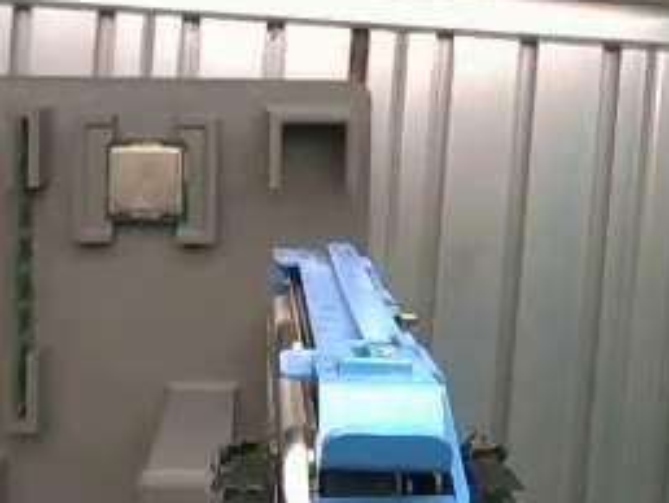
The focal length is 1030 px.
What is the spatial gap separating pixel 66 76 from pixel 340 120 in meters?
0.131

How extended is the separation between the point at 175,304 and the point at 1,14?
15.9cm

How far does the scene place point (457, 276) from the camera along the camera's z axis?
49.5 cm

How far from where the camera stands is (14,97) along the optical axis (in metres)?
0.462

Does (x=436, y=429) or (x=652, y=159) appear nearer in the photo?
(x=436, y=429)

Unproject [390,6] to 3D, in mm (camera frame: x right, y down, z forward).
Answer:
(26, -116, 476)

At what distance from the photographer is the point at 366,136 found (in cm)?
47.9

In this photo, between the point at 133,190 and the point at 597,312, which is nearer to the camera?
the point at 133,190

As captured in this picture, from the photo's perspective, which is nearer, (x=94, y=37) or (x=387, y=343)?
(x=387, y=343)

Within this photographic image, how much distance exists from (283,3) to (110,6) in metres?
0.082

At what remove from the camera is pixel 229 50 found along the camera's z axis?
0.474 m

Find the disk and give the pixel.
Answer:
(356, 327)

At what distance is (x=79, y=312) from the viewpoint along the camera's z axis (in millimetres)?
480

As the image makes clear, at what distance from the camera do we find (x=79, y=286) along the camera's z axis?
0.479 m

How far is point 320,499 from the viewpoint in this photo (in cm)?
14.1

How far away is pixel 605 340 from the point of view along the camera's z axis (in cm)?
50.4

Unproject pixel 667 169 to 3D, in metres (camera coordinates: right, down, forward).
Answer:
(0.158, -0.040, 0.494)

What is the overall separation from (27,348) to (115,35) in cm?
15.0
